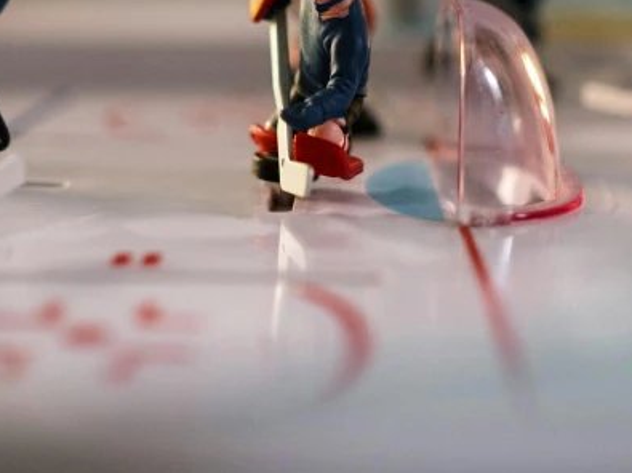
Looking through the camera, the white hockey stick at (282, 98) is about 34.3 cm away.
The range from the camera to the miniature hockey figurine at (319, 56) is 33.3 cm.
The photo places the clear plastic dome at a depth of 34.7 cm.
